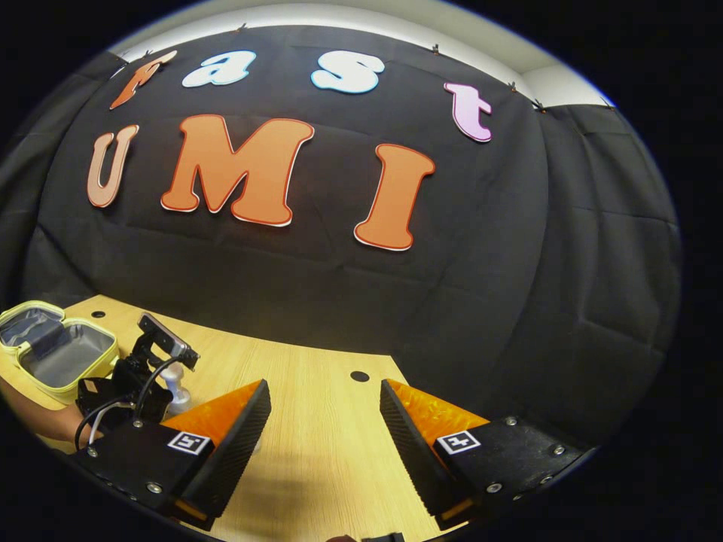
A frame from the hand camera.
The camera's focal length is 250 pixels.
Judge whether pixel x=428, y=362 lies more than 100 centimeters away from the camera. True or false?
false
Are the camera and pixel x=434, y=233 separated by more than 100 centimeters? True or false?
false
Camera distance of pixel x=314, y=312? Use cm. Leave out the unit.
64.1
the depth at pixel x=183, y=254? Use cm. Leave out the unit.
50.4
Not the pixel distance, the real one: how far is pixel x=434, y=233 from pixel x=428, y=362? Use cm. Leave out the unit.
51.2
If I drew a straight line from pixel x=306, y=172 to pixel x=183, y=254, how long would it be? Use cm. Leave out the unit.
40.1
